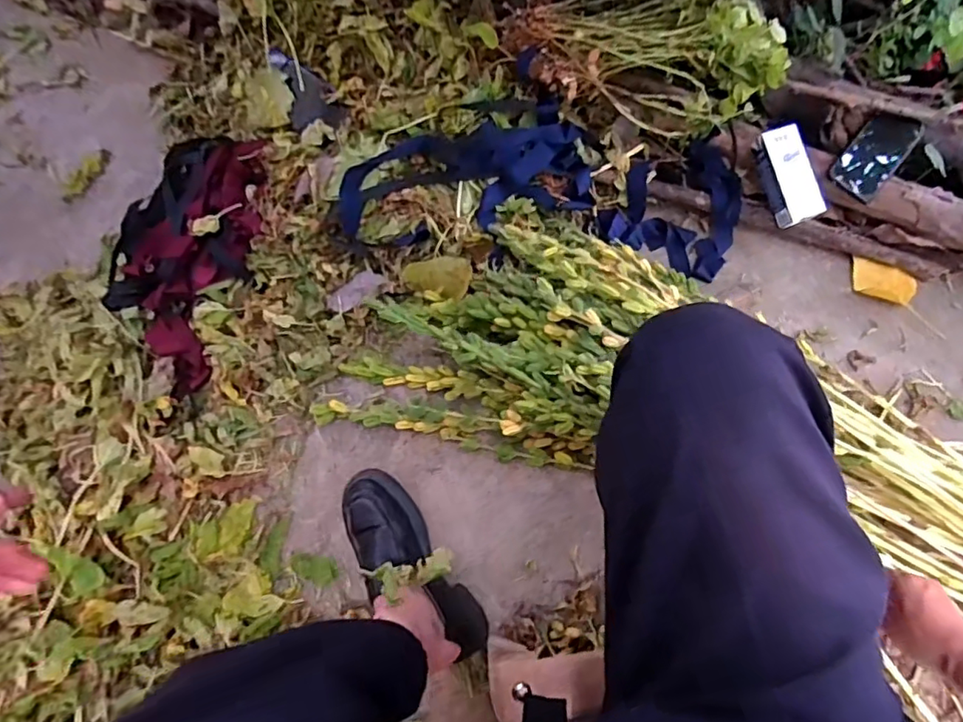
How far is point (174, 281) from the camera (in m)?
0.72
